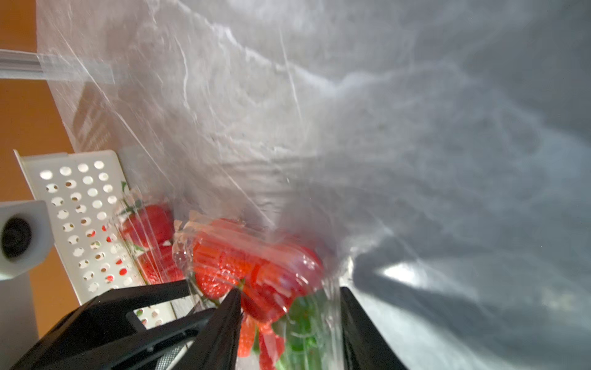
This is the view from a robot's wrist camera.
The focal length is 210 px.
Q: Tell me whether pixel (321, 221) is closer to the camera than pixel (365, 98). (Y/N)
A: N
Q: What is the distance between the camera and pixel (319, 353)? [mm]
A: 93
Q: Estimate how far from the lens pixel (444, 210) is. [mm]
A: 70
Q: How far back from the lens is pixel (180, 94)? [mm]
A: 149
